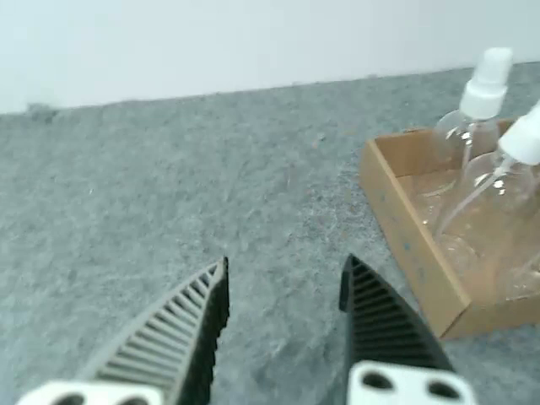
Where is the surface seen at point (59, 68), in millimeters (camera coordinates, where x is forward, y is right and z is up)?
(428, -235, 152)

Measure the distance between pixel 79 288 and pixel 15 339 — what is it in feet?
0.152

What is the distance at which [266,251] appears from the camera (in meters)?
0.278

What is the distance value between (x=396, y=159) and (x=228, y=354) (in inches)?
8.26

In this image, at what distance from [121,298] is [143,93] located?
28.6cm

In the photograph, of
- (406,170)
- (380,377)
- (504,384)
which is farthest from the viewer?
(406,170)

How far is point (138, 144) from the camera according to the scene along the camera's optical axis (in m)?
0.361

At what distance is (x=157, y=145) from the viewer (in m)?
0.359

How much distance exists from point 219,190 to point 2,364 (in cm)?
18.5

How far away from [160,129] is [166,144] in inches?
0.99

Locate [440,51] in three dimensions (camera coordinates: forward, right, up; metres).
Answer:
(0.466, 0.208, 0.186)

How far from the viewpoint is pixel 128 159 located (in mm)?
348

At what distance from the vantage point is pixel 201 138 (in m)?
0.363

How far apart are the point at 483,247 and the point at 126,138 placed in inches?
12.60

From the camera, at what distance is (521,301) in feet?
0.732

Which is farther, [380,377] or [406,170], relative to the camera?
[406,170]

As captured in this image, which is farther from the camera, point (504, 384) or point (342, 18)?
point (342, 18)

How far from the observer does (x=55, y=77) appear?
433 mm

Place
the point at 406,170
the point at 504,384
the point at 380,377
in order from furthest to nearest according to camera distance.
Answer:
the point at 406,170
the point at 504,384
the point at 380,377

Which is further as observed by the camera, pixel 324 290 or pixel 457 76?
pixel 457 76

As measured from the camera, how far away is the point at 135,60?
43.2 cm

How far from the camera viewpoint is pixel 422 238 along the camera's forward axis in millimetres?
245

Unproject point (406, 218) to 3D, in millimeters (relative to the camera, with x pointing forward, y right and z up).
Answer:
(262, 94, -10)
